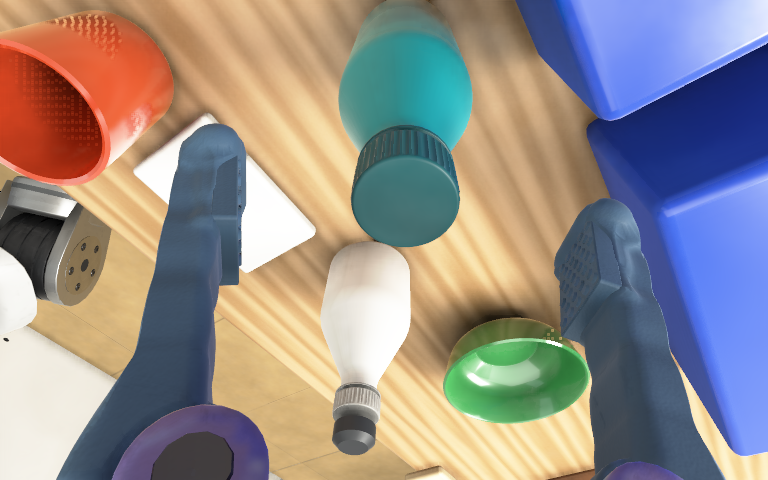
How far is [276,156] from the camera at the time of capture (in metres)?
0.316

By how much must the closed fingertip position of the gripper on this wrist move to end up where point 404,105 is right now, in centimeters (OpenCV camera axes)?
(-0.2, -3.4, 1.2)

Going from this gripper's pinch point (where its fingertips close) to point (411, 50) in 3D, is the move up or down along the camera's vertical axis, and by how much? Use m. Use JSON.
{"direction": "up", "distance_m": 0.060}

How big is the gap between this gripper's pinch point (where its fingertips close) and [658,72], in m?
0.115

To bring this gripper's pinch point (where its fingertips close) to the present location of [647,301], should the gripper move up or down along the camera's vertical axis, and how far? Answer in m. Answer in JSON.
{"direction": "down", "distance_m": 0.027}

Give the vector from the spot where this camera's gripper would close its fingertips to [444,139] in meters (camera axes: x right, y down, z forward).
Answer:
(0.012, -0.023, 0.015)

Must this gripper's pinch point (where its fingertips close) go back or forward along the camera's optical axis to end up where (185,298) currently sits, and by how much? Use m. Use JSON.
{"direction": "back", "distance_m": 0.059}

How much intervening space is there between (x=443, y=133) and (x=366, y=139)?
2.7 cm

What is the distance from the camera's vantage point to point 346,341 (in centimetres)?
29.3

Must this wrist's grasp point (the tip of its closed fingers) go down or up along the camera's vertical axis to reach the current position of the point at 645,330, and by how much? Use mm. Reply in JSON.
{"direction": "down", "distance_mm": 32}

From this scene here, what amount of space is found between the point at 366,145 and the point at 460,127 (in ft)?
0.173

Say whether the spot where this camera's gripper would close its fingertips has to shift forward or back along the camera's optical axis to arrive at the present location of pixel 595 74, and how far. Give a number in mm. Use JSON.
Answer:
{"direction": "forward", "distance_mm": 33}

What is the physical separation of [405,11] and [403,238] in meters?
0.133

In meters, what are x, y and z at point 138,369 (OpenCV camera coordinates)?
(-0.036, 0.019, 0.064)

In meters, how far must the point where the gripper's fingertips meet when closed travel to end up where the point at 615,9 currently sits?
0.104

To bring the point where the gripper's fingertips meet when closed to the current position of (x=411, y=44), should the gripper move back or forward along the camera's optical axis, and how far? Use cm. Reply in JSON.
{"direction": "forward", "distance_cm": 3.2}

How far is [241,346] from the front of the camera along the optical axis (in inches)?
66.03

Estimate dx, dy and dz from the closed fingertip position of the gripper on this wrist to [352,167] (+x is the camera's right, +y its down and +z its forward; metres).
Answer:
(-0.032, -0.042, 0.184)

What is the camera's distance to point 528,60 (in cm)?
26.9

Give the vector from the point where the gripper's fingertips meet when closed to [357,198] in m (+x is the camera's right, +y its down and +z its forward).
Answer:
(-0.016, 0.000, -0.011)
